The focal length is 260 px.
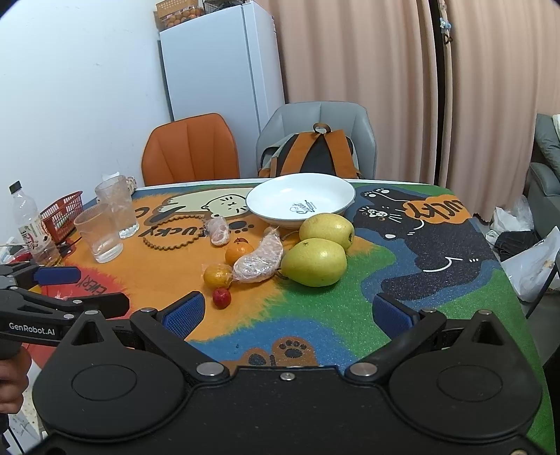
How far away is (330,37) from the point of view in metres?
1.268

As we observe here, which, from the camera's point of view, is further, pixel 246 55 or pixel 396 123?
pixel 396 123

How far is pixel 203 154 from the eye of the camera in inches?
47.53

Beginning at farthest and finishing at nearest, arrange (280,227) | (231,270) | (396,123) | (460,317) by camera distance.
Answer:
(396,123), (280,227), (231,270), (460,317)

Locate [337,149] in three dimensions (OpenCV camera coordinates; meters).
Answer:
(0.172, -0.280, 0.866)

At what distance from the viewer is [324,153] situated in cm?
88.4

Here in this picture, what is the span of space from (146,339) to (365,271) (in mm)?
325

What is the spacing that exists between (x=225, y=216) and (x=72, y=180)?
2.400 feet

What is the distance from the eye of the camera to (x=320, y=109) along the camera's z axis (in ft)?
3.258

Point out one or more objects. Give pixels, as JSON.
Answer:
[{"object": "water bottle", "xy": [29, 224]}, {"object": "white plate", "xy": [259, 207]}, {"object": "red basket", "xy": [61, 215]}]

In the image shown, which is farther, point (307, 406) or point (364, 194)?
point (364, 194)

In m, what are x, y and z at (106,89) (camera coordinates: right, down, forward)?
(-0.792, -0.614, 0.808)

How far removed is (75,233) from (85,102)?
582mm

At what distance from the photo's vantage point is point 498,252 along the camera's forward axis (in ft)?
4.455

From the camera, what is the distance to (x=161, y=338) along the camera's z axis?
0.223 feet

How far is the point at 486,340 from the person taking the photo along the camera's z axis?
0.067 metres

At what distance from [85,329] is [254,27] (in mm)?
1328

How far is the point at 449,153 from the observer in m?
1.456
